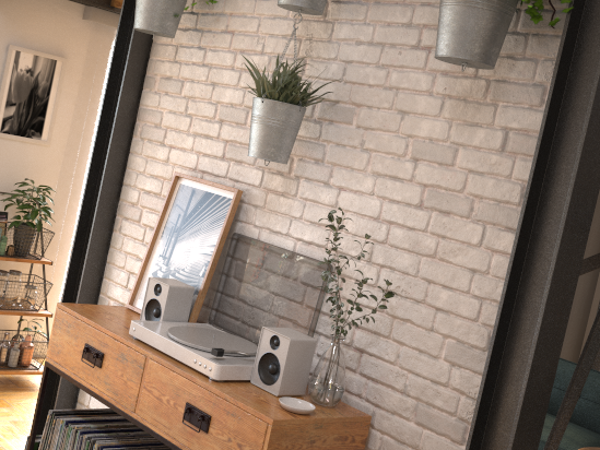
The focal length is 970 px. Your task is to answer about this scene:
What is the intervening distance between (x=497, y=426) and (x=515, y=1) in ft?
3.87

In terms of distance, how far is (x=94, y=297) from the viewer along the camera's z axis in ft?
14.1

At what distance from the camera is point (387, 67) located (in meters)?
3.22

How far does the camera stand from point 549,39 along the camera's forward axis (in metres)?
2.80

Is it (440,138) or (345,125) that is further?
(345,125)

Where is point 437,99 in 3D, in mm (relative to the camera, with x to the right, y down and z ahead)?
(429, -392, 3054)

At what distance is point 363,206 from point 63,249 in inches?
143

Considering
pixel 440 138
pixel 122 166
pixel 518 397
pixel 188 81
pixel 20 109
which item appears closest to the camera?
pixel 518 397

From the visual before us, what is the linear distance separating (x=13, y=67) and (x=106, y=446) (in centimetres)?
322

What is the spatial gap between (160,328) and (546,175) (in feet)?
4.69

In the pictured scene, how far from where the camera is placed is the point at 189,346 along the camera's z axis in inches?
126

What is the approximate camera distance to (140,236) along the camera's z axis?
4107 mm

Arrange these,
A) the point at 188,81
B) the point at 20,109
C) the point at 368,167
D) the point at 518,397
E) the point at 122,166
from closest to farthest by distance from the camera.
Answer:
the point at 518,397
the point at 368,167
the point at 188,81
the point at 122,166
the point at 20,109

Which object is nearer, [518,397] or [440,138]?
[518,397]

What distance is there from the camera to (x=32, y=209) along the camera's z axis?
5900 millimetres

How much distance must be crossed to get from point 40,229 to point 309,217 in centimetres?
292

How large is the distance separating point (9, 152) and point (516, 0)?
4.08 metres

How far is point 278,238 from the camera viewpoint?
3.50 metres

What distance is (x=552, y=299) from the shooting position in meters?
2.63

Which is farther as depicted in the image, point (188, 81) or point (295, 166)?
point (188, 81)

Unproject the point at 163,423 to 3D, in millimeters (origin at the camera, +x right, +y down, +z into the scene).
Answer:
(-442, 640, 3128)

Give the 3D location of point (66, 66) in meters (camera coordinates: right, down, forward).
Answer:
(-1.50, -1.02, 6.11)

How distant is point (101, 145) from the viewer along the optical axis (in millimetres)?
4292
